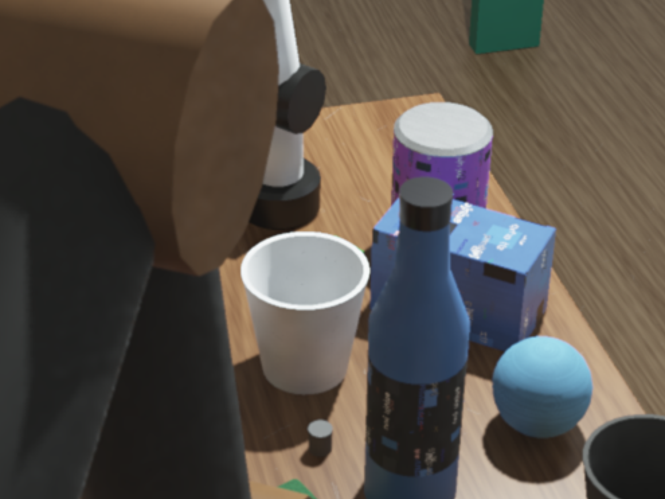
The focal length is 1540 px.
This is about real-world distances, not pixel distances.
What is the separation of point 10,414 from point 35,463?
0.051 ft

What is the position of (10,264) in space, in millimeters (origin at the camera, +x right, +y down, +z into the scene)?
(-96, 4, 457)

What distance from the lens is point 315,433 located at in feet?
3.313

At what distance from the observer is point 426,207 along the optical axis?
0.848 m

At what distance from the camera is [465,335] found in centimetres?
90.3

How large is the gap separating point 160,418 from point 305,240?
0.472 metres

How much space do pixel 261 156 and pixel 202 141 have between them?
2.58 inches

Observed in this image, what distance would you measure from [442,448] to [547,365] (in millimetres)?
103

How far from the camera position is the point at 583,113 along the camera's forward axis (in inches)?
105.32

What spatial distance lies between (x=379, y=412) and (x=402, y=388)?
1.22 inches

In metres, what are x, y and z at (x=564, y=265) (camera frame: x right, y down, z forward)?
(0.350, 0.024, 2.315)

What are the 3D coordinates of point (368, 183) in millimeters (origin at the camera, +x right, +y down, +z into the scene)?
(30, -55, 1283)

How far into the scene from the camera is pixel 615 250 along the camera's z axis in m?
2.347

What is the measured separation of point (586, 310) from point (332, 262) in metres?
1.209

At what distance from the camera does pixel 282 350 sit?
104.1 cm

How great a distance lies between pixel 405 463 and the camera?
942 millimetres

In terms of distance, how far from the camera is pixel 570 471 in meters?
1.010

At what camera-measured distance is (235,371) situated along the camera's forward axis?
1.087 metres
